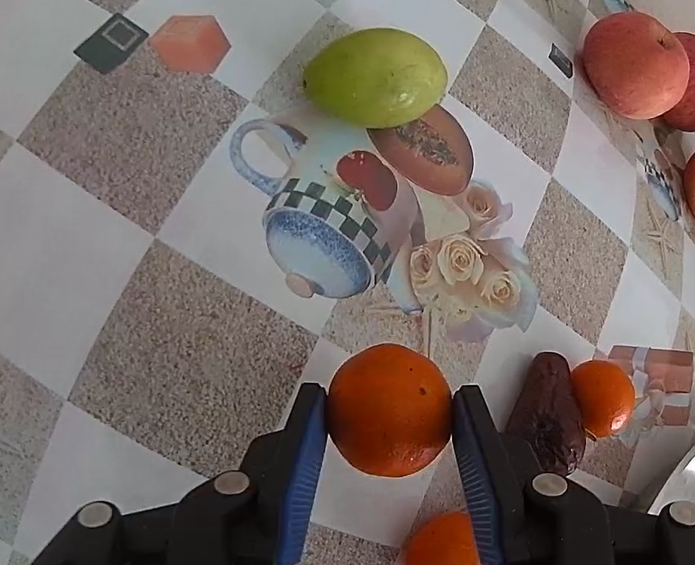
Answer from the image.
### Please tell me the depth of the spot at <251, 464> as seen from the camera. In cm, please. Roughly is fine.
9

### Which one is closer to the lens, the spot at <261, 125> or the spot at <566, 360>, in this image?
spot at <261, 125>

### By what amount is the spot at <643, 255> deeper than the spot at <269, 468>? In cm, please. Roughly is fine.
15

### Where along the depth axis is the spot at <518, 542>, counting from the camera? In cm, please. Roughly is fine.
6

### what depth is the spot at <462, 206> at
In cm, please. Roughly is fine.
20

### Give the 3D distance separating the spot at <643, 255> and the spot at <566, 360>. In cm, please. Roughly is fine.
9

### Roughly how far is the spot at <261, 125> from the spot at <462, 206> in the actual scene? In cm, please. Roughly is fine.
9

